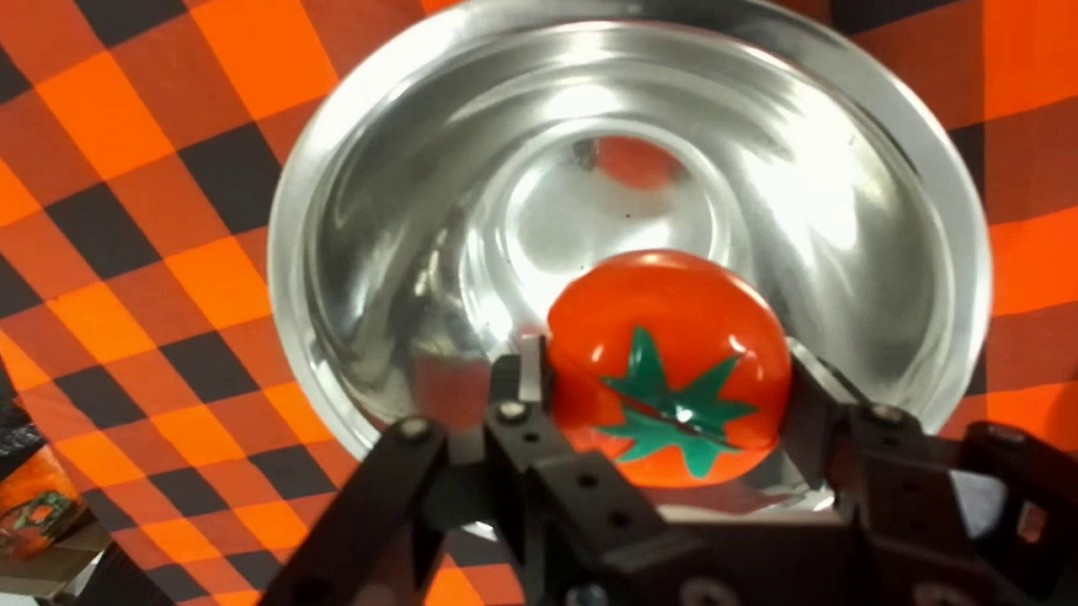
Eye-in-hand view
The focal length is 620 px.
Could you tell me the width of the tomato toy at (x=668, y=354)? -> Approx. 5.4 cm
